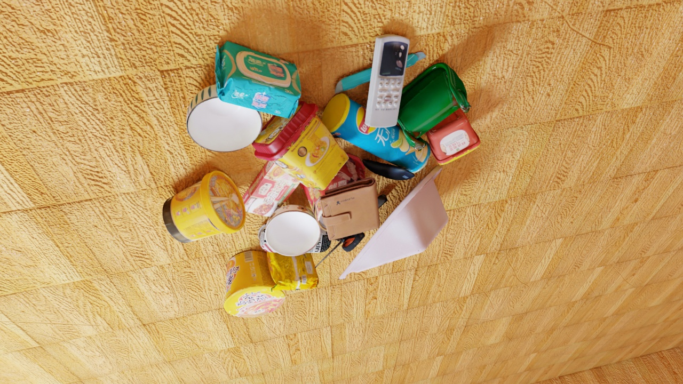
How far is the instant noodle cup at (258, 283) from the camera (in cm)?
113.9
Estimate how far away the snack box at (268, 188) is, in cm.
96.9
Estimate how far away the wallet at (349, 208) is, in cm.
90.1
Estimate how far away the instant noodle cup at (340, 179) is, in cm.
97.1
